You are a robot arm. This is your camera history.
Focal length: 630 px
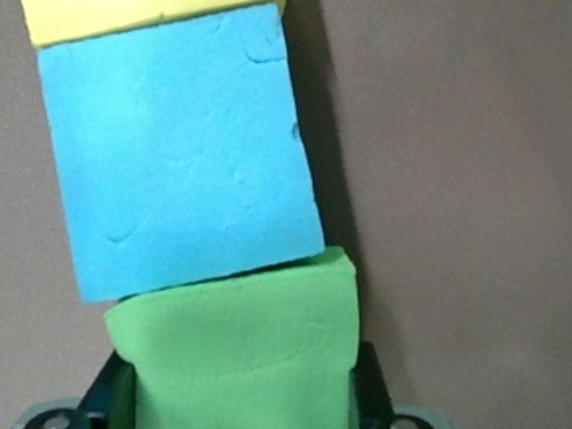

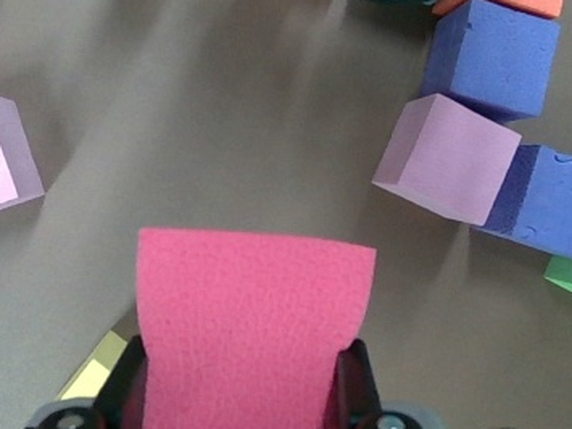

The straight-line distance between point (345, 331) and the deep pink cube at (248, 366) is 0.024m.
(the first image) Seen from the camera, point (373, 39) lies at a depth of 0.204m.
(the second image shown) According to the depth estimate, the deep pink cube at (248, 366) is 0.146m from the camera.
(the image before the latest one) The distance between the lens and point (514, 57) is 0.206m.
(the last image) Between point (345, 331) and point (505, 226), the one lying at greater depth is point (505, 226).
